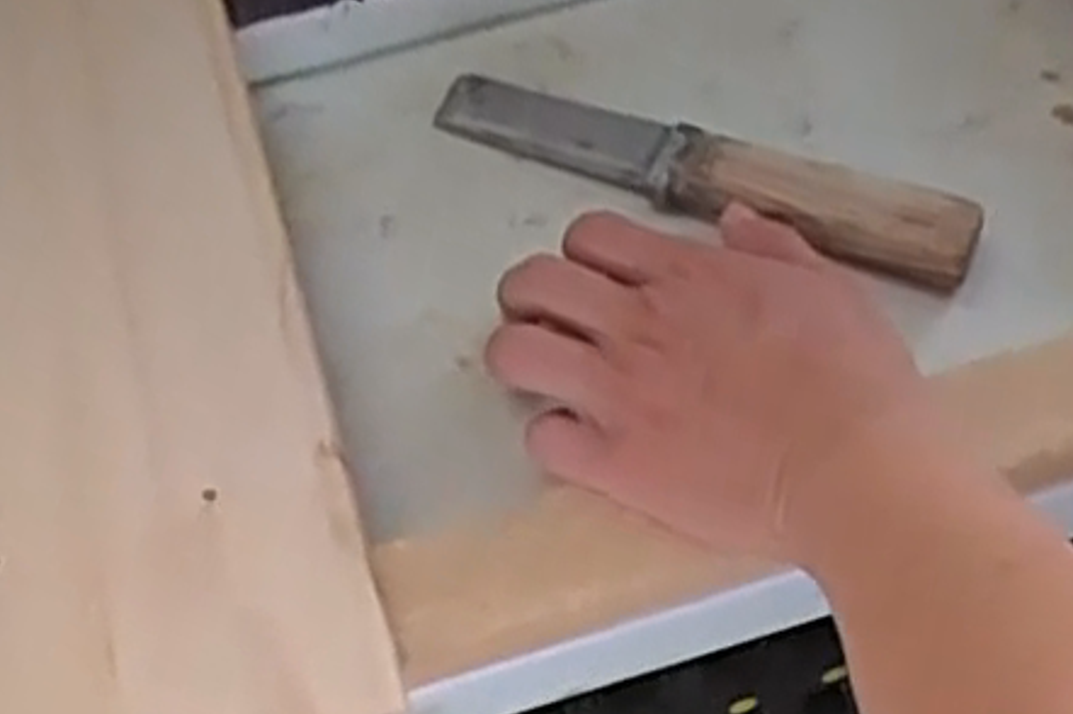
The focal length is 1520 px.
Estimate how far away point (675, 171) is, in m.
0.51
